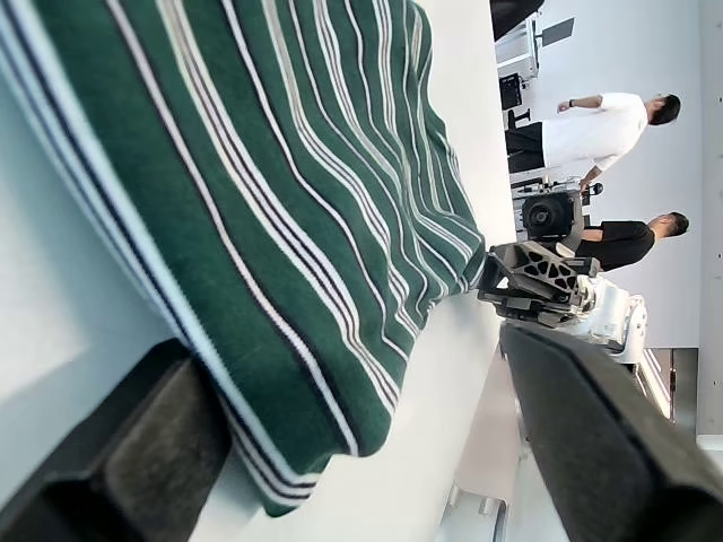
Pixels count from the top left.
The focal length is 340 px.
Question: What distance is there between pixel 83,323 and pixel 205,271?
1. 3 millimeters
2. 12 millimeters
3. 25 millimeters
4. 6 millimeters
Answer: 3

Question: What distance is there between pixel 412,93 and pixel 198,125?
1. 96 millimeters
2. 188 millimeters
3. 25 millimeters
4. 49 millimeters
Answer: 2

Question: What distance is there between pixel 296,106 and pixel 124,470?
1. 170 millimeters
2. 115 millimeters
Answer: 2

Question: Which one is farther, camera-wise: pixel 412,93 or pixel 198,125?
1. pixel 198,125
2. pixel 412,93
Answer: 2

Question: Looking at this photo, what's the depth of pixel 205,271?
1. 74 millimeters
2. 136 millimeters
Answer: 1

